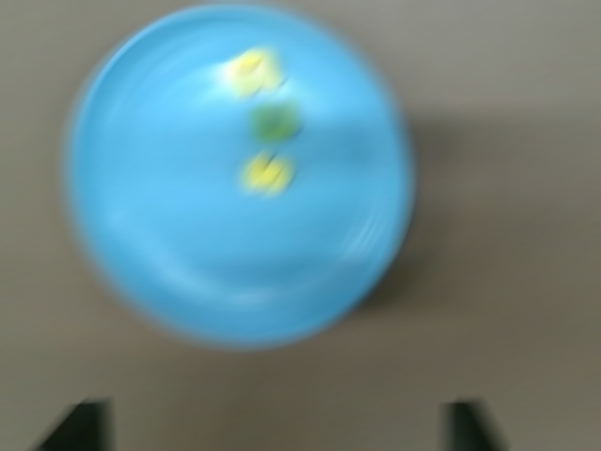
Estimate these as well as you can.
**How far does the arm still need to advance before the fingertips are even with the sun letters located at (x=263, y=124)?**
About 18.1 cm

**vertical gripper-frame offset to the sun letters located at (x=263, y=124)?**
Up 8.8 cm

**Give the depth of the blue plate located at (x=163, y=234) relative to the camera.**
About 35.8 cm

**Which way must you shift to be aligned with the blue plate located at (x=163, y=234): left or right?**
Left

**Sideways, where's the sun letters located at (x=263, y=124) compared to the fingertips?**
Left 2.0 cm

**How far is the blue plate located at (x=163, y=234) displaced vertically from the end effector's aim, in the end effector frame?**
Up 2.1 cm

